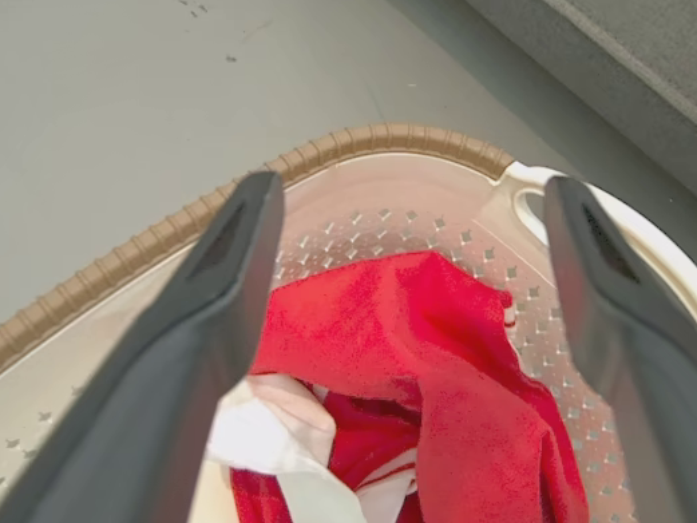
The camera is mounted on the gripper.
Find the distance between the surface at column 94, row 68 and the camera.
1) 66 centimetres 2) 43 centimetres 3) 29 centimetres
2)
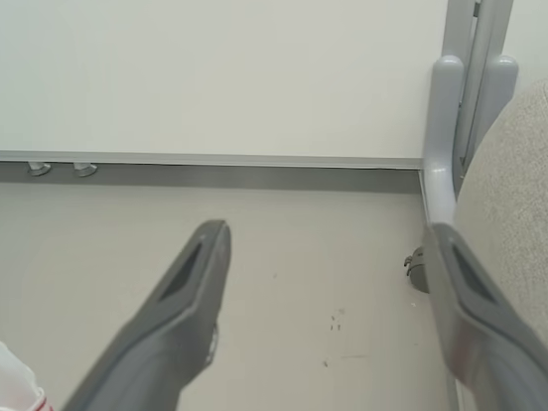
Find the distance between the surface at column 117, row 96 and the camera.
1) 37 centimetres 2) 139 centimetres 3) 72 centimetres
3)
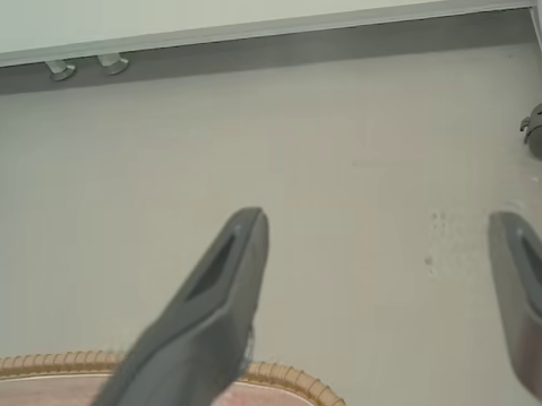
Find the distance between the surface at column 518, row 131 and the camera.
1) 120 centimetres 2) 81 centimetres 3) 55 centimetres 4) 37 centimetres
3)
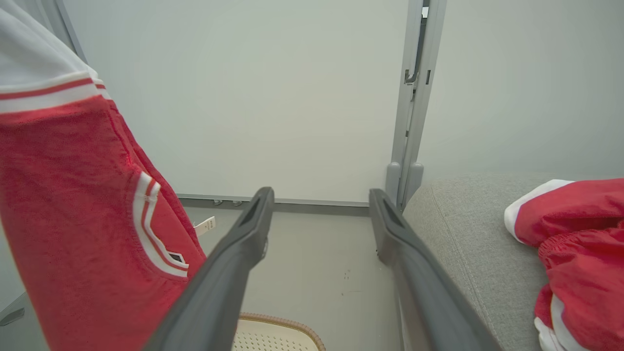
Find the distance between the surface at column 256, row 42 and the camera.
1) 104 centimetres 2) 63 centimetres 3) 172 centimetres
2)
